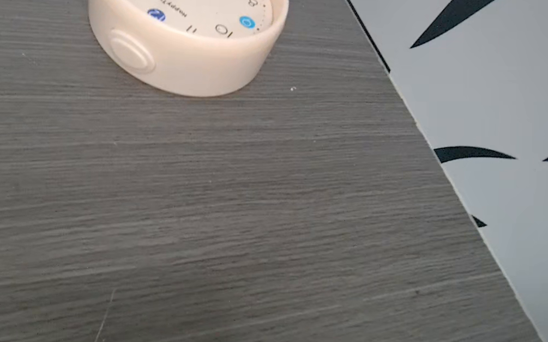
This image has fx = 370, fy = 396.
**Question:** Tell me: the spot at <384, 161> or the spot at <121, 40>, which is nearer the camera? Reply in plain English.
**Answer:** Between the spot at <384, 161> and the spot at <121, 40>, the one more in the foreground is the spot at <121, 40>.

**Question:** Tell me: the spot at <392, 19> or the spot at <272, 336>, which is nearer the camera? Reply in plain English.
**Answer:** Between the spot at <392, 19> and the spot at <272, 336>, the one more in the foreground is the spot at <272, 336>.

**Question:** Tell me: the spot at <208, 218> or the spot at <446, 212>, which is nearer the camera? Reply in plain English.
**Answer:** Between the spot at <208, 218> and the spot at <446, 212>, the one more in the foreground is the spot at <208, 218>.

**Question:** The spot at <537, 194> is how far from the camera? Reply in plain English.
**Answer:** The estimated depth of the spot at <537, 194> from the camera is 30.2 cm.

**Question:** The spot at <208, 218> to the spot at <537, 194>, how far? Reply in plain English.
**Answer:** The spot at <208, 218> and the spot at <537, 194> sit about 24.1 cm from each other.

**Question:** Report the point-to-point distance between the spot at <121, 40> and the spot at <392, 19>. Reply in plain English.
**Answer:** The Euclidean distance from the spot at <121, 40> to the spot at <392, 19> measures 28.6 cm.

